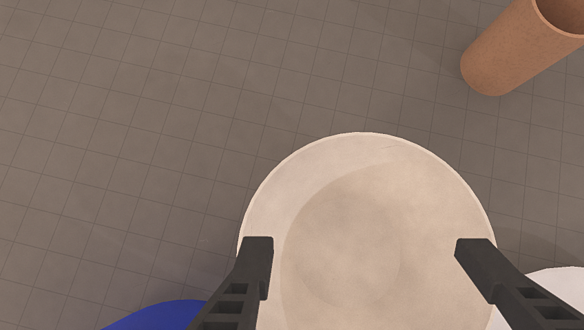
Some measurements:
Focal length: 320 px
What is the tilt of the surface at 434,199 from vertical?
25 degrees.
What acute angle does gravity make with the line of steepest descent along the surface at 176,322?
0 degrees.
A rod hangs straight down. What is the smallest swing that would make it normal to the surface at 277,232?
60 degrees.
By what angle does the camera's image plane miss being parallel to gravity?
78 degrees.
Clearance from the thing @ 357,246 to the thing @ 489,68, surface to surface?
99 mm.
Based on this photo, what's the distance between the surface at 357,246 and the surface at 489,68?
165 mm.
